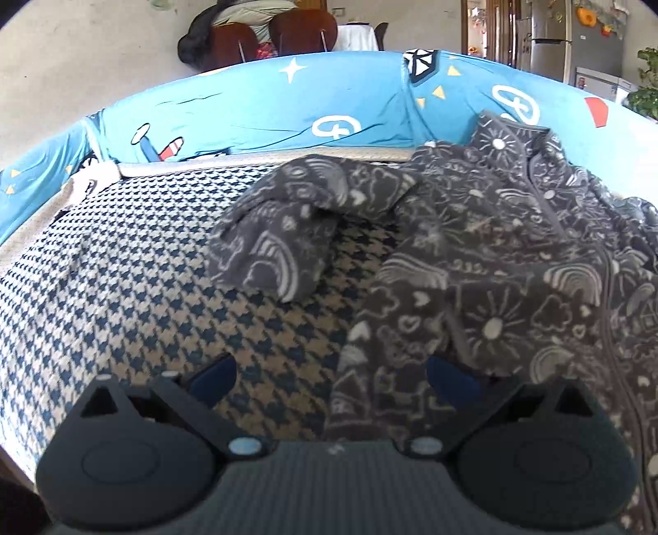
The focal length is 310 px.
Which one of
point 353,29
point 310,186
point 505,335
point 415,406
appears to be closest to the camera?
point 415,406

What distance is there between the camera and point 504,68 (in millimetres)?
335

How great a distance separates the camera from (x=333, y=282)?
24.9 centimetres

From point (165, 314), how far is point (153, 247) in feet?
0.39

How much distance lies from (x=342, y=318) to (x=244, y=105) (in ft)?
1.37

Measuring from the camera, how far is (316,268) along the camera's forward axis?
8.77 inches

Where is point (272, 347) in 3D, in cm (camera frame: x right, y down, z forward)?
(-4.3, 4.3, 20.4)

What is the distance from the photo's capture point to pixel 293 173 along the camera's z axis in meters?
0.21

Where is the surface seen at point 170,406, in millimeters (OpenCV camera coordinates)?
(-45, 33, 69)

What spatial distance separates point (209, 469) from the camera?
0.05 metres

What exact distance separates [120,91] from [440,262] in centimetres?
144.2

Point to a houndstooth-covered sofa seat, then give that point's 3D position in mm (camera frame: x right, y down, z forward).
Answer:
[123,287], at (-215, 4, 258)

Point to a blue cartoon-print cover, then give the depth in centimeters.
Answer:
(288, 106), 42.4 centimeters

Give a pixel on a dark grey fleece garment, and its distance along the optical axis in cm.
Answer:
(493, 255), 23.2 cm

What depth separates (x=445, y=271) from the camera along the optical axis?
0.20 m

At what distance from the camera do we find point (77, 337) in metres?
0.21

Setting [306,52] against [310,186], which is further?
[306,52]

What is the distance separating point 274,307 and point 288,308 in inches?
0.46

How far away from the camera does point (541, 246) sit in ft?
0.74

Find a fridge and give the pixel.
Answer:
[576, 37]
